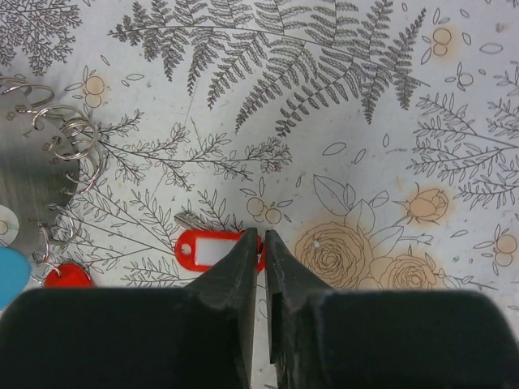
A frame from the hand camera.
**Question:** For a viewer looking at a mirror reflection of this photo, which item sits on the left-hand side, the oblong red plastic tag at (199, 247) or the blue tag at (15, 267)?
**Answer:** the oblong red plastic tag

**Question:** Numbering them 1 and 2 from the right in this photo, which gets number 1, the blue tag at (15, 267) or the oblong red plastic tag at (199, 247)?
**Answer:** the oblong red plastic tag

